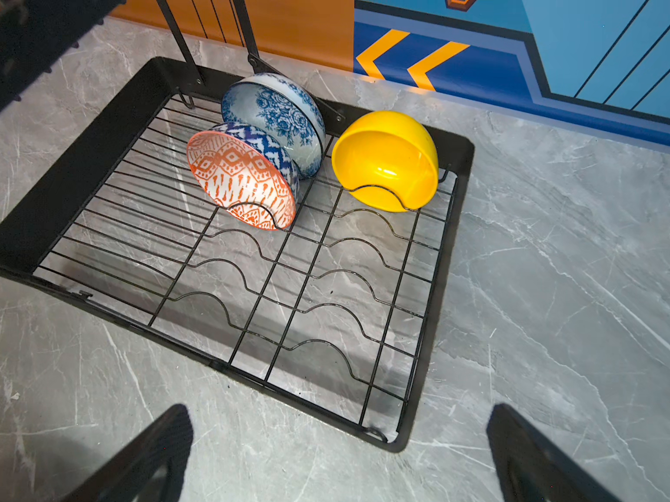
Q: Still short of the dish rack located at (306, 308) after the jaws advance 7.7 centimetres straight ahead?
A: yes
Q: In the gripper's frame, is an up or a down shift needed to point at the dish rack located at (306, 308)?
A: You'd move down.
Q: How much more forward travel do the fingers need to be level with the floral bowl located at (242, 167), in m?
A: Looks like 0.279 metres.
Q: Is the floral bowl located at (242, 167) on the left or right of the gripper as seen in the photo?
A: Easy: left.
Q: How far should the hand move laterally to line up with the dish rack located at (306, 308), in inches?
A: Should be 1.4 inches to the left.
